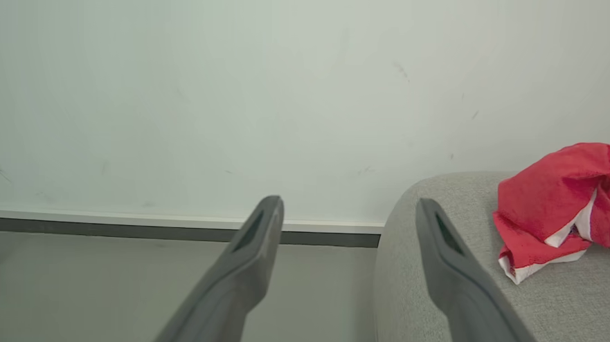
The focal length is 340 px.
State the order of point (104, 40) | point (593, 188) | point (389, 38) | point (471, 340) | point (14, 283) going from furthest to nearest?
point (14, 283)
point (104, 40)
point (389, 38)
point (593, 188)
point (471, 340)

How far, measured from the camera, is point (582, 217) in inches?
10.29

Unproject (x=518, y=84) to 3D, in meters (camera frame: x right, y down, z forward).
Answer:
(0.406, -0.168, 0.602)

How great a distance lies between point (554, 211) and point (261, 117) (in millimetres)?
558

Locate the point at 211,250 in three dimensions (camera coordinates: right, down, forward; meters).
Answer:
(-0.224, 0.193, 0.849)

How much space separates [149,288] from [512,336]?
0.81 meters

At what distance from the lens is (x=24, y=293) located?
2.471ft

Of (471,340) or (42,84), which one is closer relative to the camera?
(471,340)

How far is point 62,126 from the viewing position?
30.74 inches

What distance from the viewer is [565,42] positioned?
1.820ft

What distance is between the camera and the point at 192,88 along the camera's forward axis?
70.3 centimetres

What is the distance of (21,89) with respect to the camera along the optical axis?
754 mm

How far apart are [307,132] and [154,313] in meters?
0.47

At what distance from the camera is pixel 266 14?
62.0cm

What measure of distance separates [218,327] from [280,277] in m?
0.72

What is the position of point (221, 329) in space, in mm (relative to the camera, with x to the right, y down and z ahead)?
(-17, 32, 69)

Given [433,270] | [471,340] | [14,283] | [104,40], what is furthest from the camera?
[14,283]

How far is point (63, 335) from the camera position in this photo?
0.66 meters

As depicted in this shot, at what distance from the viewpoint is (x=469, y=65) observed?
0.60 m

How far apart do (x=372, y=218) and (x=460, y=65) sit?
0.39m

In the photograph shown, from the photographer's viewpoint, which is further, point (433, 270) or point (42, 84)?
point (42, 84)

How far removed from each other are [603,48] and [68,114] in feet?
3.47
